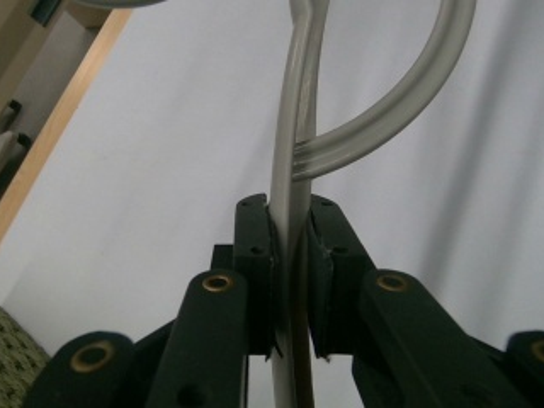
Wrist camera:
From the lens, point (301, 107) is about 9.9 cm away.
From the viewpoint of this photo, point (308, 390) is 8.8 cm away.
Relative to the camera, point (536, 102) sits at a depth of 20.4 cm.
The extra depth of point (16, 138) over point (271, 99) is 132.4 cm.
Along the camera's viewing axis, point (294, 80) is 9.7 cm out.
